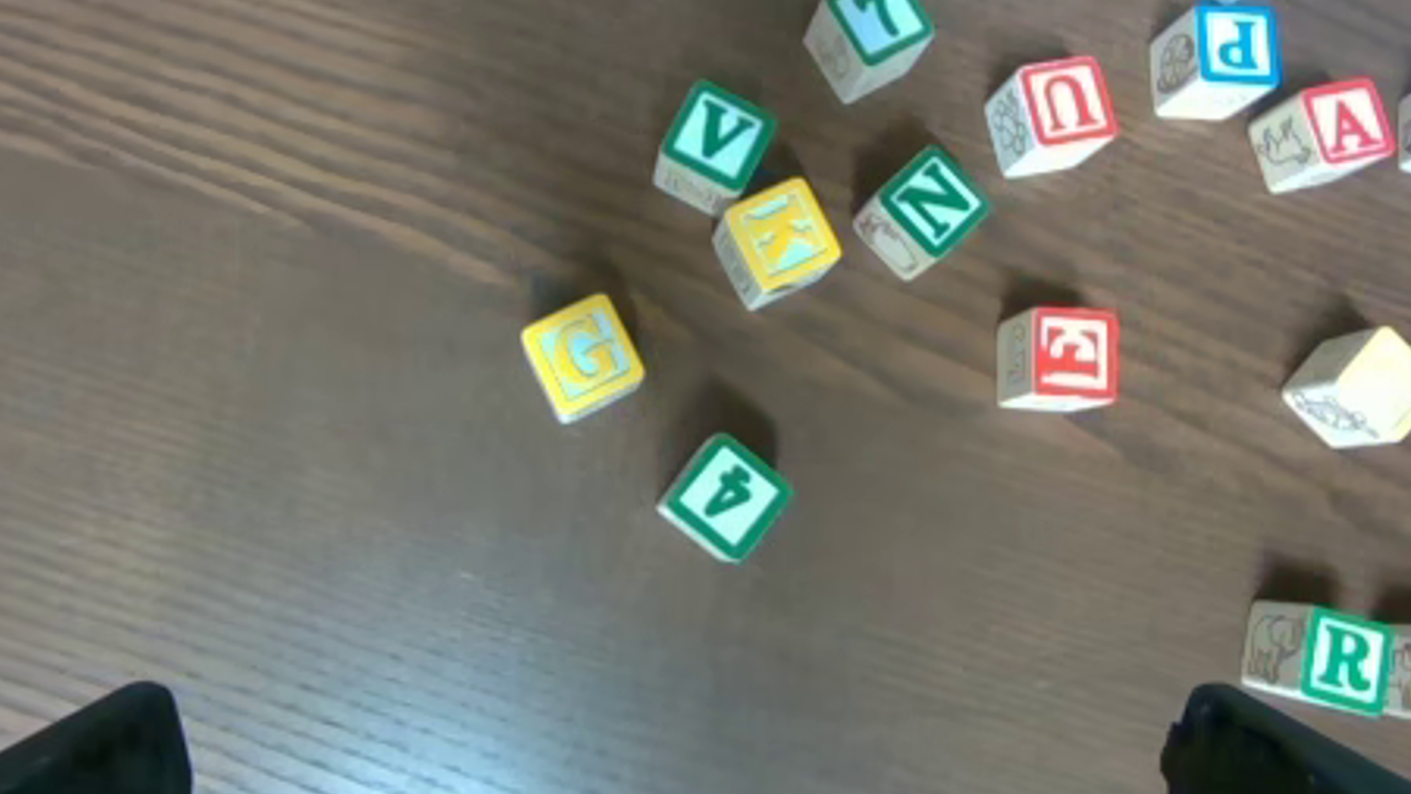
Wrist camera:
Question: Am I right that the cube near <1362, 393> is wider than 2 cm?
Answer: Yep

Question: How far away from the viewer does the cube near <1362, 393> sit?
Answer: Approx. 344 mm

